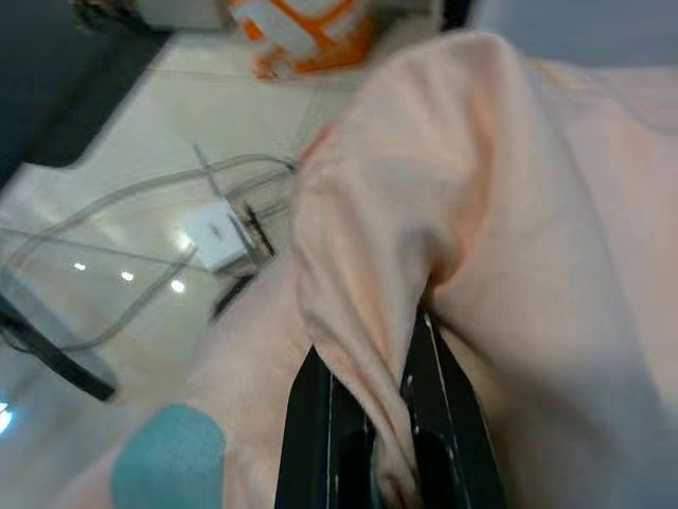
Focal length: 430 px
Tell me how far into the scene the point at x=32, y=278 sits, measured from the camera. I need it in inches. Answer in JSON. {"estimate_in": 36.0}
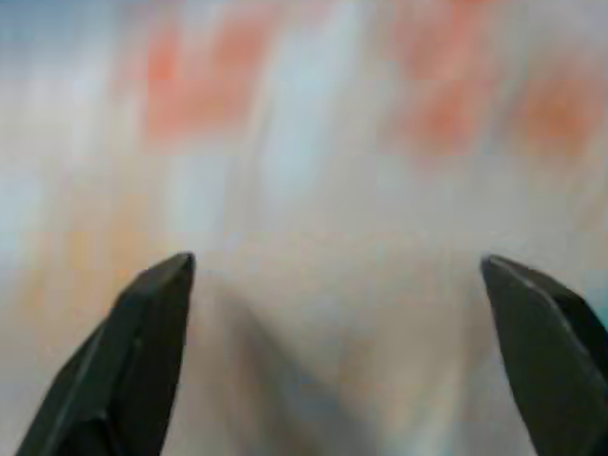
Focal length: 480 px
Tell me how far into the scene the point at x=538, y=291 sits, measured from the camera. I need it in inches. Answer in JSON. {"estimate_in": 3.6}
